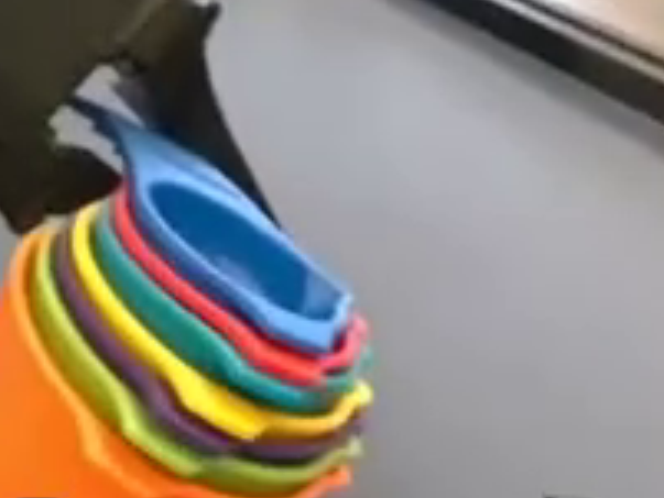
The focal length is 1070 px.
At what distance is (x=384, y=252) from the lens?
1.315 ft

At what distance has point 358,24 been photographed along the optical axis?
57.0cm

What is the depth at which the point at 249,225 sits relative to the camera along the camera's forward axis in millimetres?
225

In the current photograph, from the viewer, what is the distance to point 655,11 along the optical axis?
2191 mm

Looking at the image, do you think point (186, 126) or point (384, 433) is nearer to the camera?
point (186, 126)

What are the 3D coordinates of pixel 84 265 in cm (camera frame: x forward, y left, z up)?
(19.8, 4.5, -0.3)

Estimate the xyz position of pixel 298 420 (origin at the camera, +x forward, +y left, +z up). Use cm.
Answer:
(19.7, 0.6, -3.1)

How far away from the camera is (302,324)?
200mm

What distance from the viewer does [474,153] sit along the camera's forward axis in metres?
0.448

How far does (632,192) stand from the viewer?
1.338ft

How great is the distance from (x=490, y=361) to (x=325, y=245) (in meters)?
0.090

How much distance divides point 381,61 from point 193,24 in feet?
0.883

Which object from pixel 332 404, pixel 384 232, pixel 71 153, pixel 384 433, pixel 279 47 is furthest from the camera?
pixel 279 47

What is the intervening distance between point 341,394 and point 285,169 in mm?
264

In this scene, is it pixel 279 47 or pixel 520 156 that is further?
pixel 279 47

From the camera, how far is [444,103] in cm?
48.7

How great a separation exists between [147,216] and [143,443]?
0.142 ft

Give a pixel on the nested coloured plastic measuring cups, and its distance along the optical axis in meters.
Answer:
[150,387], 0.187 meters
